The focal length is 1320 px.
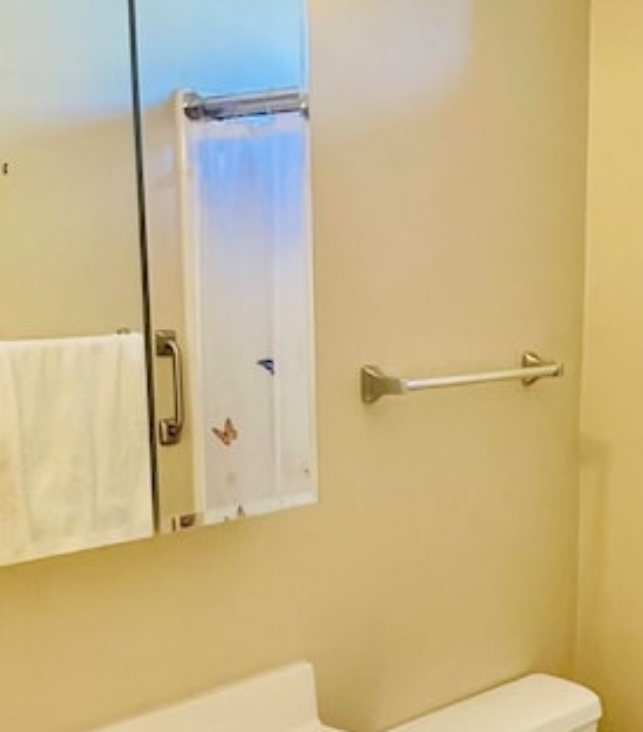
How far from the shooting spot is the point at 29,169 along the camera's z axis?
166 cm

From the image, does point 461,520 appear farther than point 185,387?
Yes

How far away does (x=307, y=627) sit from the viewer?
2.06 m

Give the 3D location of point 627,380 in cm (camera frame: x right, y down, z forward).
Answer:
(59, 3, 252)

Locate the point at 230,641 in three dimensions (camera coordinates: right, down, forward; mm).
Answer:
(-136, 411, 1943)

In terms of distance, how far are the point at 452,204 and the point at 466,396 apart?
1.08ft

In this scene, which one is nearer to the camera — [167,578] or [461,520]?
[167,578]

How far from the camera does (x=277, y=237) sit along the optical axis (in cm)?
195

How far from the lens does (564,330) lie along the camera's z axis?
2.53 metres

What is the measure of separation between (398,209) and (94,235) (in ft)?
1.99

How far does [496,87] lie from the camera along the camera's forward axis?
92.0 inches

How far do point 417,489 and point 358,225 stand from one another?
18.1 inches

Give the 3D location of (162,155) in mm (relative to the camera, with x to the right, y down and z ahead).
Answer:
(-208, -275, 1802)

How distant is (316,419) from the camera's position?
2039mm

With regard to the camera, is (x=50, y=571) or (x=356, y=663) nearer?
(x=50, y=571)

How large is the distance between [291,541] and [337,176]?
0.56 metres

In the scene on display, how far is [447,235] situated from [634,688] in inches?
38.8

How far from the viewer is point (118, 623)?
180cm

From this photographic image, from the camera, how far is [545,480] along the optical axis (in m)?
2.51

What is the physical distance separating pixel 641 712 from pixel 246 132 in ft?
4.57

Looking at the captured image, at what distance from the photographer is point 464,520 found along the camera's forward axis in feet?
7.62
